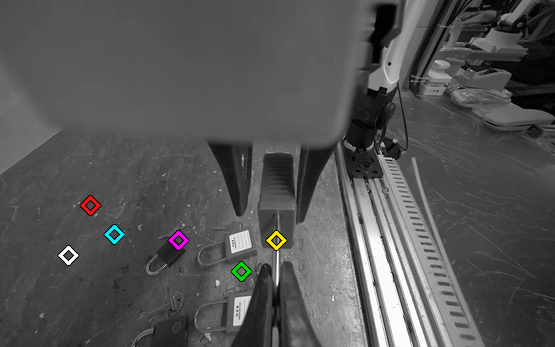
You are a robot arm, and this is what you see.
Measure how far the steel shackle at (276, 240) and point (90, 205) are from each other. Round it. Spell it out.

forty-three centimetres

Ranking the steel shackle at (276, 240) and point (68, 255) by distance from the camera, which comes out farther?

point (68, 255)

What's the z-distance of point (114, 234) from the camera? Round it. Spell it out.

thirty-two centimetres

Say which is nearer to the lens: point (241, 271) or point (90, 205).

point (241, 271)

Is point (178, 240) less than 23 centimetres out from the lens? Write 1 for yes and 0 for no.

0

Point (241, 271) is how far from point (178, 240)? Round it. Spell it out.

twelve centimetres

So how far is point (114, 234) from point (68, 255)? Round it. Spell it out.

six centimetres

